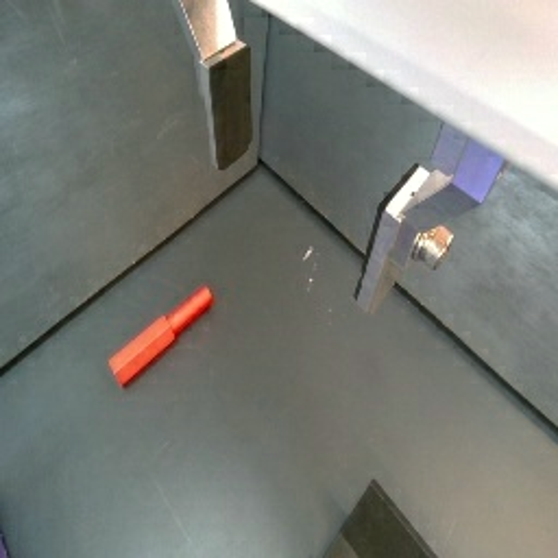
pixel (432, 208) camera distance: 10.2 cm
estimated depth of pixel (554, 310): 28.4 cm
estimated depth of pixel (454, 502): 26.2 cm
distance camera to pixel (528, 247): 29.3 cm
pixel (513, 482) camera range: 26.9 cm
